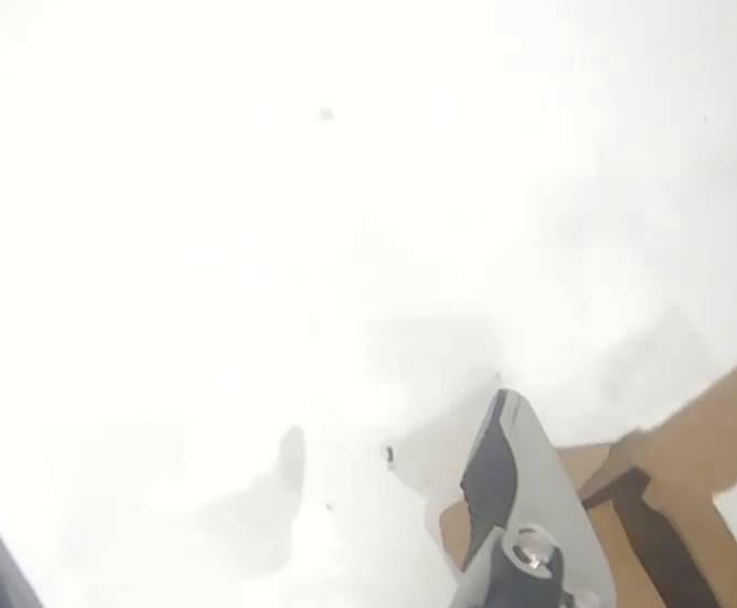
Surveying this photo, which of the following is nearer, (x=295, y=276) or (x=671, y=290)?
(x=295, y=276)

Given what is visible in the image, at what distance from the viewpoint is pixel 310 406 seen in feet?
0.94

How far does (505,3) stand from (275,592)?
0.40 m

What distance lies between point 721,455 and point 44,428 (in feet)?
0.90

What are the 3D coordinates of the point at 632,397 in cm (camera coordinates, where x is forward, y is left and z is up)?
(33.4, -14.8, -5.5)

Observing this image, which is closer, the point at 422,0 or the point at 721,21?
the point at 422,0

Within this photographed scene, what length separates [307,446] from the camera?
278 millimetres

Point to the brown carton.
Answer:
(736, 562)

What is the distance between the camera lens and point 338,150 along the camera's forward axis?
0.34 metres

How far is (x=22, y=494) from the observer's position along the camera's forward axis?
9.11 inches

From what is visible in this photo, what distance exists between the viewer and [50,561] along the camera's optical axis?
22.6 centimetres

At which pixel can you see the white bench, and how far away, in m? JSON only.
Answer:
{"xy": [212, 177], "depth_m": 0.312}

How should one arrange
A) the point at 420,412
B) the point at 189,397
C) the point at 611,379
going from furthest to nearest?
the point at 611,379, the point at 420,412, the point at 189,397

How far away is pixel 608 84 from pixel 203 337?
0.31m

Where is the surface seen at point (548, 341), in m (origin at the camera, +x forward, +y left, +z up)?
(0.332, -0.101, -0.023)

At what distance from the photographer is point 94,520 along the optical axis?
0.779ft

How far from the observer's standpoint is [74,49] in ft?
1.03

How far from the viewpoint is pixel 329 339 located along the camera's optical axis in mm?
300

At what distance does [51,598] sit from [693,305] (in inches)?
15.81
